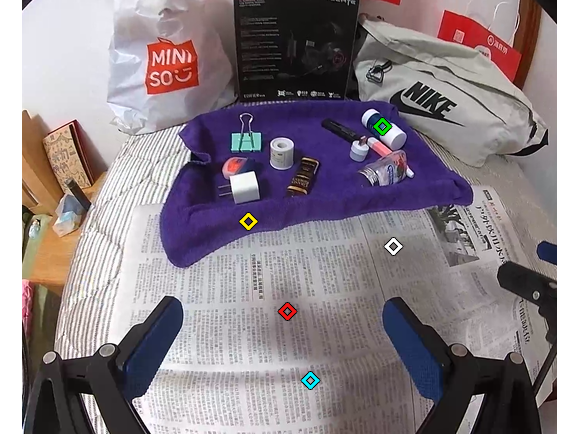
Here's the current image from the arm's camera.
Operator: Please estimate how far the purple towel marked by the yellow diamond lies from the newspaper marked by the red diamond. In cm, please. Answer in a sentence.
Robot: The actual distance between the purple towel marked by the yellow diamond and the newspaper marked by the red diamond is close to 9.3 centimeters.
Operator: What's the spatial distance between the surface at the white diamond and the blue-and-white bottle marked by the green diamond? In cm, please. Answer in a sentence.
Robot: The segment joining the surface at the white diamond and the blue-and-white bottle marked by the green diamond has a length of 19.7 centimeters.
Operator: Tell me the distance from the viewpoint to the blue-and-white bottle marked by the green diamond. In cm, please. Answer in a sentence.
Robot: From the viewpoint of this photo, the blue-and-white bottle marked by the green diamond is 33.5 centimeters away.
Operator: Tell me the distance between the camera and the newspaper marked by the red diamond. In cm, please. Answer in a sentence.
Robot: The depth of the newspaper marked by the red diamond is 20.0 centimeters.
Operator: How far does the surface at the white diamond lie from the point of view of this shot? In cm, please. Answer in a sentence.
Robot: The surface at the white diamond has a depth from the camera of 24.5 centimeters.
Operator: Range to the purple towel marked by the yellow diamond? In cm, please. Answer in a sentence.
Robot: The purple towel marked by the yellow diamond sits 23.2 centimeters from the camera.
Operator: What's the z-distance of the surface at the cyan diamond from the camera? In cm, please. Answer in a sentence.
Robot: Along the camera's viewing axis, the surface at the cyan diamond is 15.4 centimeters out.
